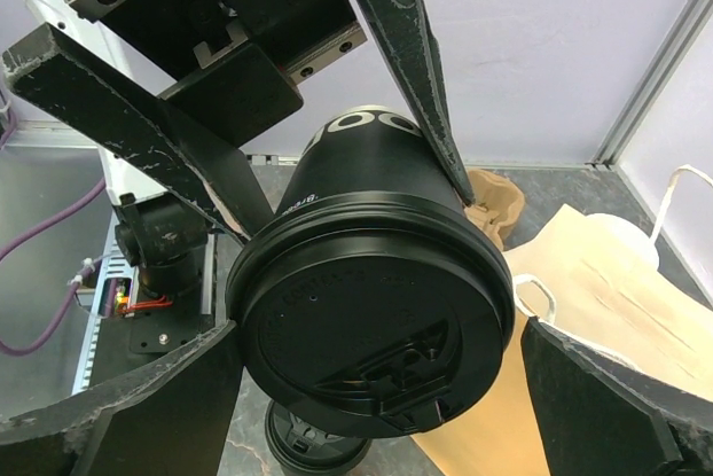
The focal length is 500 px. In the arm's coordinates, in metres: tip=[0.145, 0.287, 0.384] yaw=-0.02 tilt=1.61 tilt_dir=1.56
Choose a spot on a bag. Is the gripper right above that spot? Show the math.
Bag: pixel (617, 306)
Going straight down, the gripper lands at: (382, 332)
Offset right in the image: about 0.213 m
Offset up in the image: about 0.154 m
Image right, in the arm's axes = (cos(yaw), sin(yaw)) = (cos(-0.02), sin(-0.02)) = (1.000, -0.020)
Image up, in the arm's axes = (-sin(yaw), cos(yaw)) = (0.020, 1.000)
Move = offset right * image right + offset up * image up = 0.213 * (1.000, -0.020) + 0.154 * (0.020, 1.000) = (0.216, 0.150) m
Goal = tip + move = (0.145, 0.287) + (0.216, 0.150) = (0.361, 0.437) m
Length of the move = sqrt(0.216^2 + 0.150^2) = 0.263 m
Lined up (within 0.02 m)? 0.263 >= 0.02, so no
